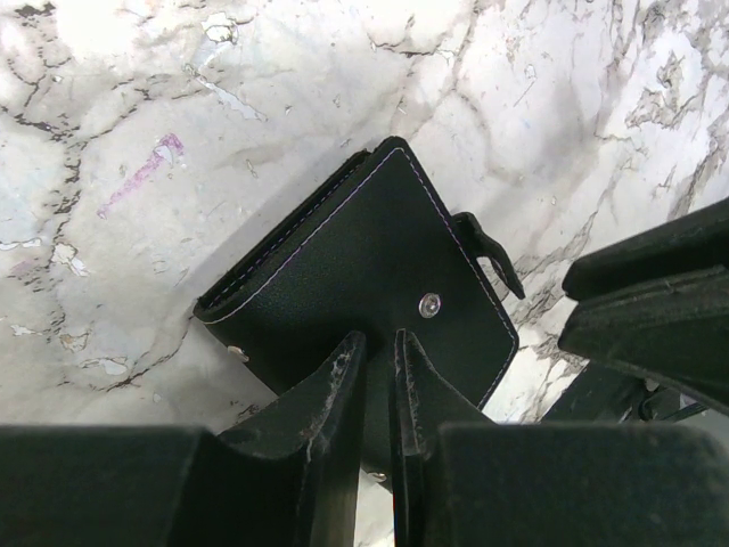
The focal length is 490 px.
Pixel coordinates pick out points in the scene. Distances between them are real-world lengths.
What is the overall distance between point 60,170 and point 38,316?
0.03m

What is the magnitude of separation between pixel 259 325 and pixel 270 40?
7.7cm

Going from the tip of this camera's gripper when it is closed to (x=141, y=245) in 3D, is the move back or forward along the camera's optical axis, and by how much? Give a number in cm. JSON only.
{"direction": "back", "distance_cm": 2.2}

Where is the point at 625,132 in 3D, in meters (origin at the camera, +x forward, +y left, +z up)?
(0.254, -0.140, 0.076)

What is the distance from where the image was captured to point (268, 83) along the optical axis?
13.8 cm

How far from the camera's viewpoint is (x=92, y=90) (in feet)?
0.38

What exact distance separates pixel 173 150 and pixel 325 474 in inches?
3.62

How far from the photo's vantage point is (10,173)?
0.11 metres

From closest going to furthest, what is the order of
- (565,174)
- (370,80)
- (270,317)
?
(270,317) < (370,80) < (565,174)

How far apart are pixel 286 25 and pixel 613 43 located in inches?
7.00

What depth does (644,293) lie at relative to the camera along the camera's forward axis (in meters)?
0.11

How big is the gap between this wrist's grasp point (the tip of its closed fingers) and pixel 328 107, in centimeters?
7.2

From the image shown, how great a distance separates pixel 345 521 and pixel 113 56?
115 mm

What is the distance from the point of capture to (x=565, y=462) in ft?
0.10

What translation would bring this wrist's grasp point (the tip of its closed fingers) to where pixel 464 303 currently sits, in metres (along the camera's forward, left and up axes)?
(0.024, -0.031, 0.010)

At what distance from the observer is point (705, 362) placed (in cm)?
10.9

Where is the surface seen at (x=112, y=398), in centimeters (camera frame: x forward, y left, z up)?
(12.9, 6.3, -3.2)

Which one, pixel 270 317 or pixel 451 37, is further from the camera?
pixel 451 37

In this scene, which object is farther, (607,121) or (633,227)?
(633,227)

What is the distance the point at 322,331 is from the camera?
0.473 ft

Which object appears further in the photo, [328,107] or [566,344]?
[328,107]

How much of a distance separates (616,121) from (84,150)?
24.0 cm

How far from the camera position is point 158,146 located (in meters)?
0.12

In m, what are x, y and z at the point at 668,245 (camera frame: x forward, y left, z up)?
(0.113, -0.073, 0.007)

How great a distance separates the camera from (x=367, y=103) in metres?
0.16

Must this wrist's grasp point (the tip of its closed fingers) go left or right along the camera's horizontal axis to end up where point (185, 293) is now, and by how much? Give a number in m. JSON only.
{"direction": "left", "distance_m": 0.052}

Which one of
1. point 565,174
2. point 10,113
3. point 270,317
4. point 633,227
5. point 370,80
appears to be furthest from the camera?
point 633,227
